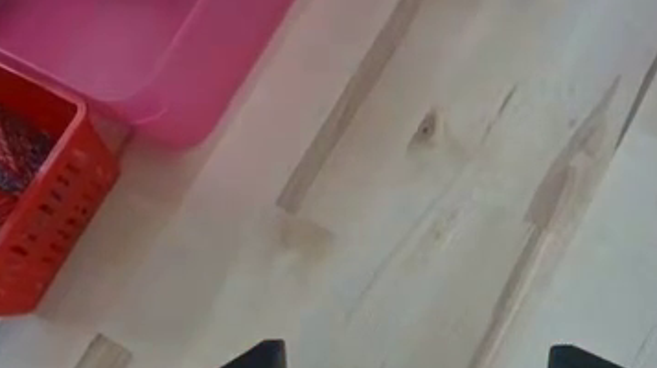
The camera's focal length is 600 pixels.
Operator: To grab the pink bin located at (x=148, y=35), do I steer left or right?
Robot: Left.
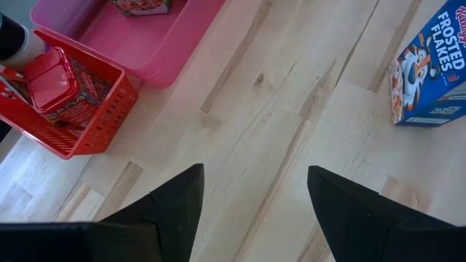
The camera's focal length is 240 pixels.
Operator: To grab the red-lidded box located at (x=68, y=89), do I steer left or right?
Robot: Left.
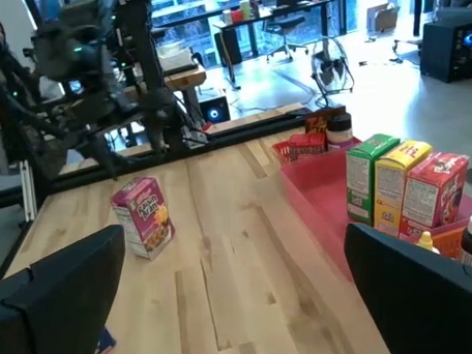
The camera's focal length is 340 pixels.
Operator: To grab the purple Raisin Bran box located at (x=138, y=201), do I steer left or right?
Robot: Left.
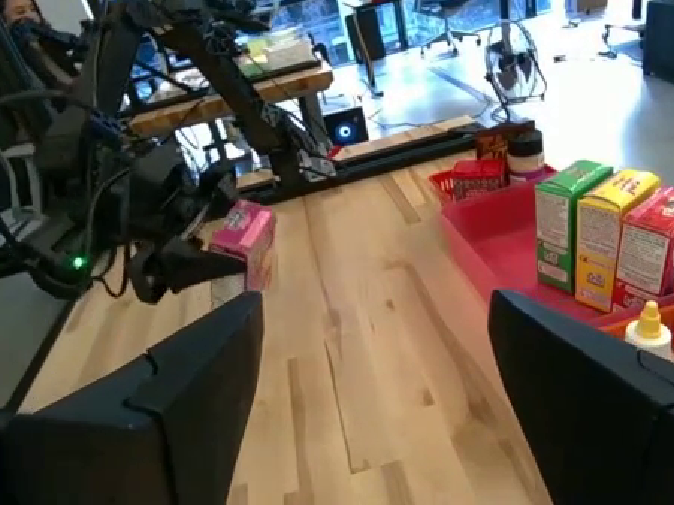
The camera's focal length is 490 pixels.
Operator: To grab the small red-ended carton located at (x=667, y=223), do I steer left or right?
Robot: Right.
